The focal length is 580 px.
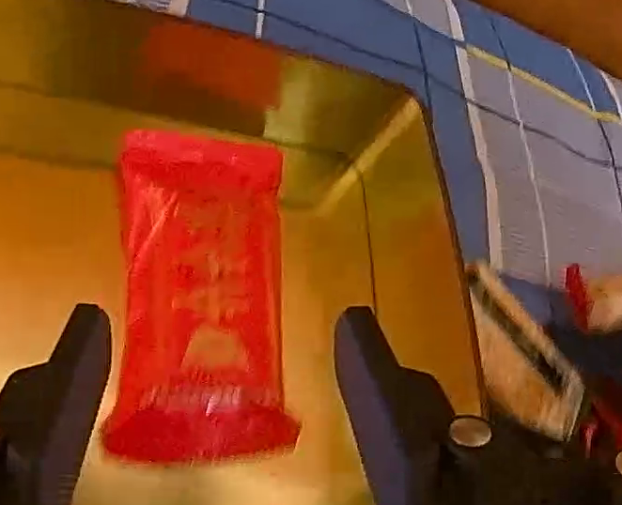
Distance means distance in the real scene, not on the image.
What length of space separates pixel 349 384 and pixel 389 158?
0.133m

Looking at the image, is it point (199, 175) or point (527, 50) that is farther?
point (527, 50)

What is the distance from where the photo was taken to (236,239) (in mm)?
195

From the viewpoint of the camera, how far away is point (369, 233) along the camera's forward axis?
9.18 inches

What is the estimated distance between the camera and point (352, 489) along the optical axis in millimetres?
194

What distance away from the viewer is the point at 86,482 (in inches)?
6.19

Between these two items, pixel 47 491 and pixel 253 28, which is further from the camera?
pixel 253 28

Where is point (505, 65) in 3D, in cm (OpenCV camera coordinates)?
(13.4, -11.9, 35.7)

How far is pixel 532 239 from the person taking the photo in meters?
0.294

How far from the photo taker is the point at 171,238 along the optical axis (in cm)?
18.7

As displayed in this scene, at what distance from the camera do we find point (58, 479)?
0.076 meters

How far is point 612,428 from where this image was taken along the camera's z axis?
24.7 centimetres

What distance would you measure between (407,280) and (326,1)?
173mm

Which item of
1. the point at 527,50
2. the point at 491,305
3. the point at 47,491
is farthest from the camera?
the point at 527,50

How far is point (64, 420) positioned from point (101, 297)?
4.10 inches

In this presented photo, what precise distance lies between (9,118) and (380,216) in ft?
0.485

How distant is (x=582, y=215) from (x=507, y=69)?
4.24 inches

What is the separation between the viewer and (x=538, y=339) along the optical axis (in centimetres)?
24.1

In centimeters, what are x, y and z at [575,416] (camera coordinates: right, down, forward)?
(12.4, 7.8, 24.2)

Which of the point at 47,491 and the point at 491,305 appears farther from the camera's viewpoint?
the point at 491,305

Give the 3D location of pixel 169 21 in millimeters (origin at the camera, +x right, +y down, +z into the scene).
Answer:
(-46, -77, 177)

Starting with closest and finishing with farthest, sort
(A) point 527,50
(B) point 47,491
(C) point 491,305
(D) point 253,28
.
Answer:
(B) point 47,491 < (C) point 491,305 < (D) point 253,28 < (A) point 527,50

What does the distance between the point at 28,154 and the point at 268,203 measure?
0.294 ft
